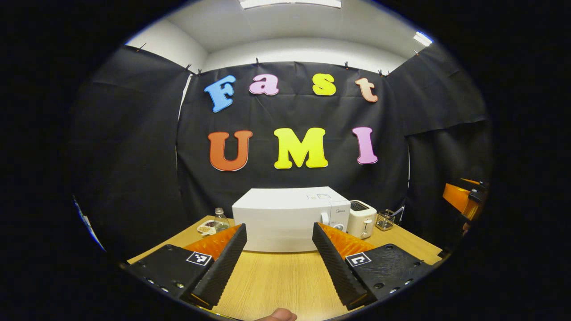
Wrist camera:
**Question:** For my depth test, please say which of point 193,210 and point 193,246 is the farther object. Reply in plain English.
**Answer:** In this photo, of point 193,210 and point 193,246, the more distant one is point 193,210.

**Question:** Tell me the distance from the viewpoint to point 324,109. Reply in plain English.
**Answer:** The z-distance from the camera to point 324,109 is 92.4 centimetres.

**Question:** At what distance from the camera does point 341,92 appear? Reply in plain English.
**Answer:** Measured from the camera, point 341,92 is 92.6 centimetres away.

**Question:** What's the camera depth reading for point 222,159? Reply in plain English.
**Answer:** The distance between the lens and point 222,159 is 87.6 centimetres.

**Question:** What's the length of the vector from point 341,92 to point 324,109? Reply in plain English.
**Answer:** In the real scene, point 341,92 and point 324,109 are separated by 25.2 centimetres, point to point.

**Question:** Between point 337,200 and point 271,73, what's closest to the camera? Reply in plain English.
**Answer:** Measured from the camera, the closer of point 337,200 and point 271,73 is point 337,200.

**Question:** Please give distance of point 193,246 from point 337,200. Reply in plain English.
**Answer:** The real-world distance between point 193,246 and point 337,200 is approximately 46.2 centimetres.

